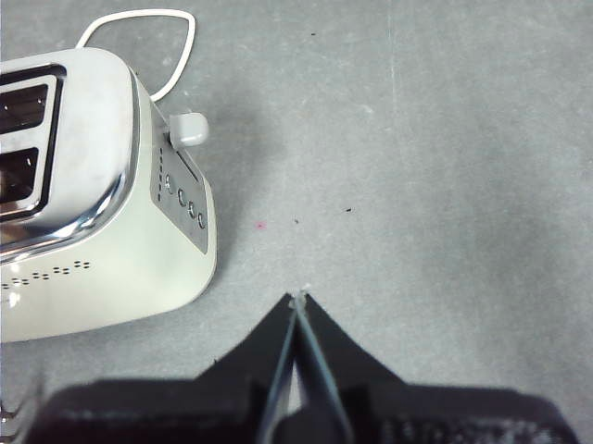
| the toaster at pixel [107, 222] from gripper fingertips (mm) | 155 |
